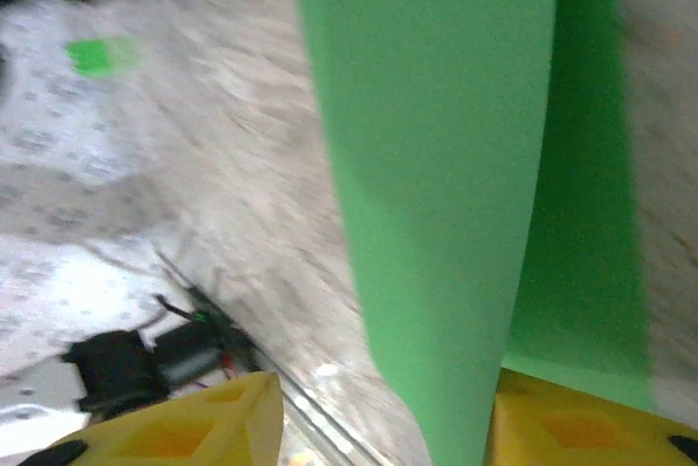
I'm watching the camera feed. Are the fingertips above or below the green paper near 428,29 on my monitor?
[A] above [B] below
B
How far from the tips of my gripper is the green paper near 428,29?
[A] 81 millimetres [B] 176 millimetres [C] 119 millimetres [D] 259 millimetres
A
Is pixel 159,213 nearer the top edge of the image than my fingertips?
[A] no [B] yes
B
